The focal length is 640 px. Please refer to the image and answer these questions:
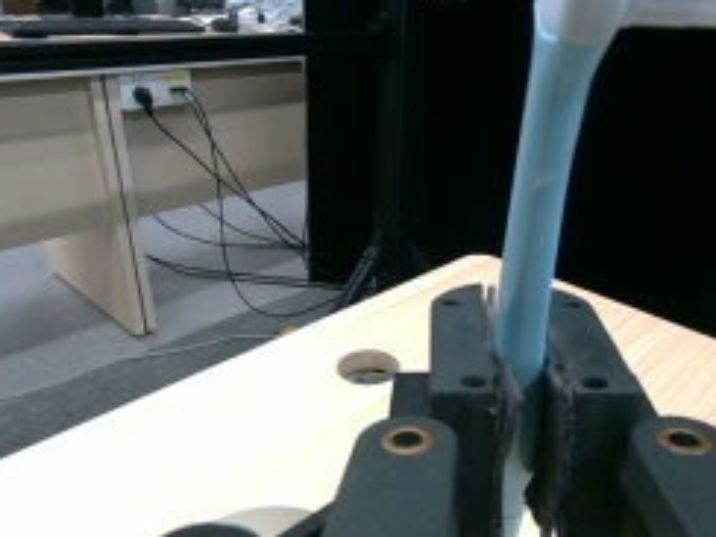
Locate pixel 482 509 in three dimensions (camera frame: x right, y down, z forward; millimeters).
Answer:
(16, 31, 78)

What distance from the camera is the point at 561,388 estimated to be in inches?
3.09

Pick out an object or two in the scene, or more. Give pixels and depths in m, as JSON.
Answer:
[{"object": "toothbrush", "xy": [538, 206], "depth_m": 0.076}]

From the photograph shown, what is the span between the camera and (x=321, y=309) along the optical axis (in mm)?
1941

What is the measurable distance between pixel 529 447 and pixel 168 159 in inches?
68.60

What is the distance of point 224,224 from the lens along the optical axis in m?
2.271

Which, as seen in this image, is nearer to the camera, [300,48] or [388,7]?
[300,48]

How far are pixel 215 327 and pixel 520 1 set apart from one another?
3.876 feet

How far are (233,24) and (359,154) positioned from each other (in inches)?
17.61

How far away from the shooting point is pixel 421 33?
56.76 inches

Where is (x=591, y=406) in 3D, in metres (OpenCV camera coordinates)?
(0.028, 0.017, 0.074)

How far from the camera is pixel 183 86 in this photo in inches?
65.61

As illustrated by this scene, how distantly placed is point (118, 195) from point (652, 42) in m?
1.259

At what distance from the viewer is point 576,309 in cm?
10.3

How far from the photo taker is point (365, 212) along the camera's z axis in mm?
1702

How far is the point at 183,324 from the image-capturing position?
188.8 centimetres

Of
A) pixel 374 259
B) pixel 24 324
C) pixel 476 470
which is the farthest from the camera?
pixel 24 324

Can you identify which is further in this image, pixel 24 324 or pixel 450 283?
pixel 24 324
